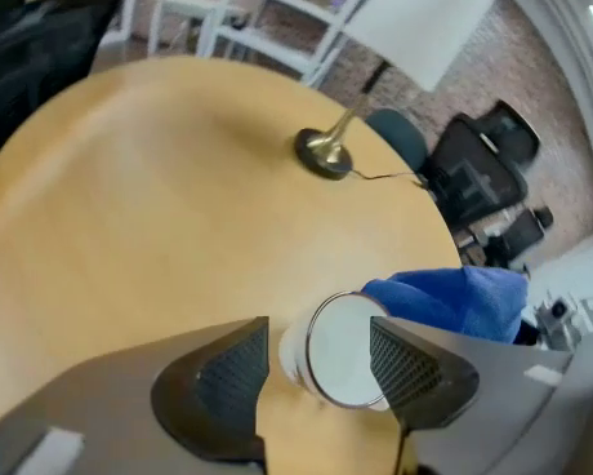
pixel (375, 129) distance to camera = 93 centimetres
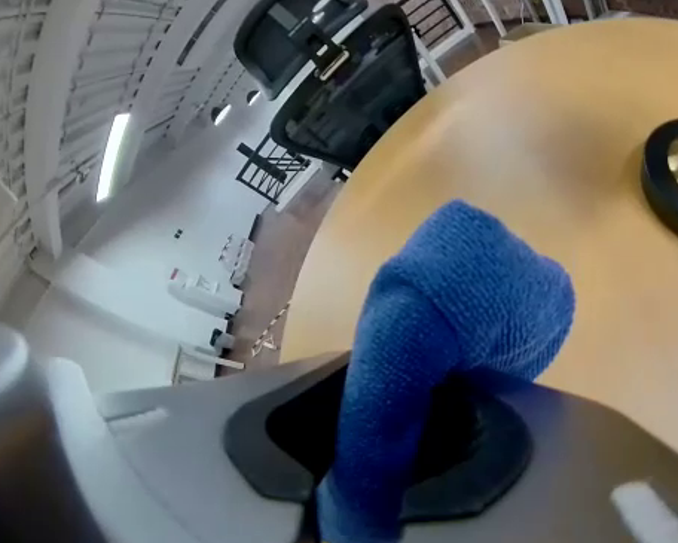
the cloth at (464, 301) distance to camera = 7 centimetres
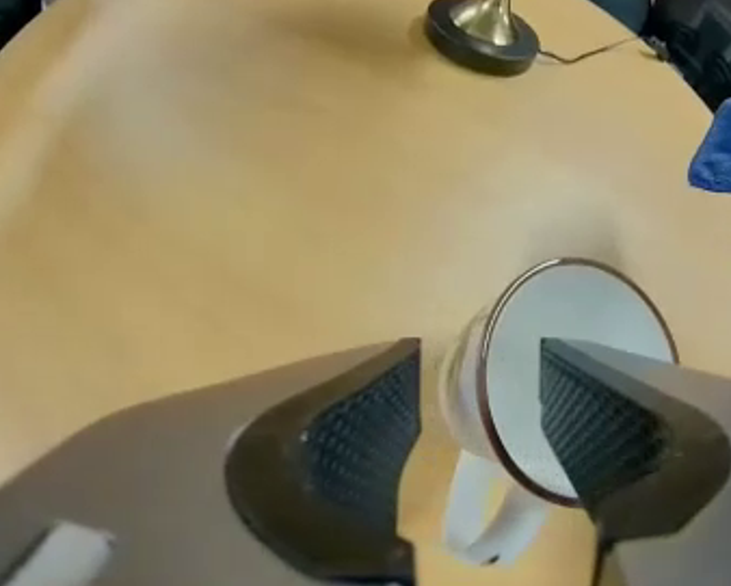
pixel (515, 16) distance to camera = 25 centimetres
